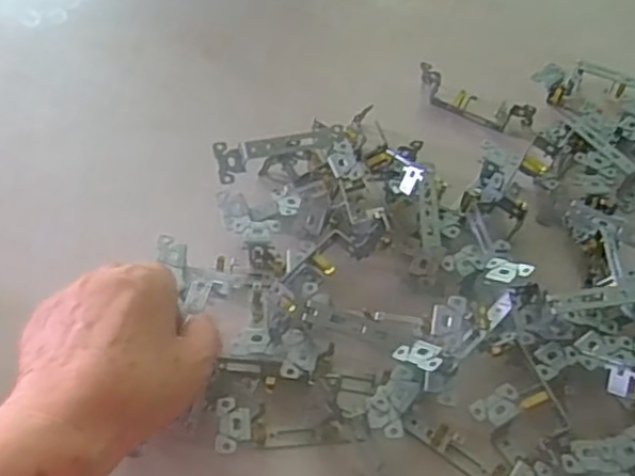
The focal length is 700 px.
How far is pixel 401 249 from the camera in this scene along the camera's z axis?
500mm

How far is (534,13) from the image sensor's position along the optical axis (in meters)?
0.691

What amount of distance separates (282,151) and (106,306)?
22.8cm

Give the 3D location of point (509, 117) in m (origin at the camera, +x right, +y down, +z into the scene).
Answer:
(0.166, -0.104, 0.602)

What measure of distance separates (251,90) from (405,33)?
17.0 centimetres

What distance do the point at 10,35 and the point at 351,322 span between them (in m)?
0.416

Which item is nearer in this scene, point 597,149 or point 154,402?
point 154,402

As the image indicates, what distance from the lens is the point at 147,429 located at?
0.319m

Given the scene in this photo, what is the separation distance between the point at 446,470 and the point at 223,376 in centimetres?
14.3

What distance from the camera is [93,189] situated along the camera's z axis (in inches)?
20.92

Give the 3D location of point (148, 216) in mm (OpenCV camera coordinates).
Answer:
(-122, -16, 513)

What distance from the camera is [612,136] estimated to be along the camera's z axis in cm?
57.4

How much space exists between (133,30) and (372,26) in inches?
8.85

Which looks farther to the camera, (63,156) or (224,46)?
(224,46)

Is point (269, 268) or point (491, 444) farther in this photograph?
point (269, 268)

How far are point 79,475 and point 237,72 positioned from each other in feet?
1.346

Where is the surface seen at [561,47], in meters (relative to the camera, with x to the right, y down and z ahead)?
(0.229, -0.179, 0.650)

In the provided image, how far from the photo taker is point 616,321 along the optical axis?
45.1 centimetres

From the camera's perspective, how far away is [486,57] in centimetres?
64.6

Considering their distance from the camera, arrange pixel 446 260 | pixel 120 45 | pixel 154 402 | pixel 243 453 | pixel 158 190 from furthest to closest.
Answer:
pixel 120 45, pixel 158 190, pixel 446 260, pixel 243 453, pixel 154 402

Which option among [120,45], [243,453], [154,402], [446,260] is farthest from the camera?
[120,45]

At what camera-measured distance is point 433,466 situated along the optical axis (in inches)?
16.07

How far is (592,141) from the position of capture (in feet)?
1.845
